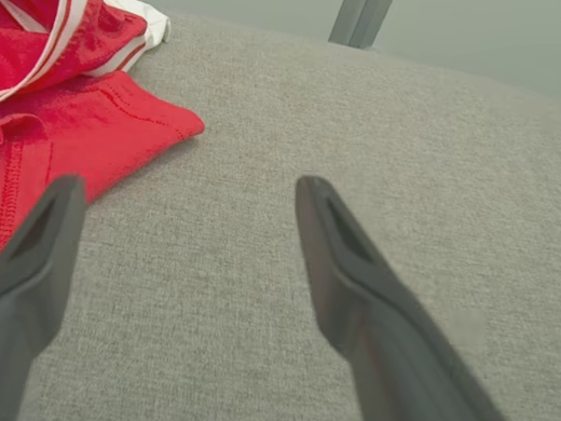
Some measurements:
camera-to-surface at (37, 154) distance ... 9 inches
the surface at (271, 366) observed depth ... 8 inches
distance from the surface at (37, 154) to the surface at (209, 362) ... 5 inches
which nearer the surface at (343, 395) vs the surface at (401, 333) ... the surface at (401, 333)
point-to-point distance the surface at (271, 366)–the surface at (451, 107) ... 11 inches
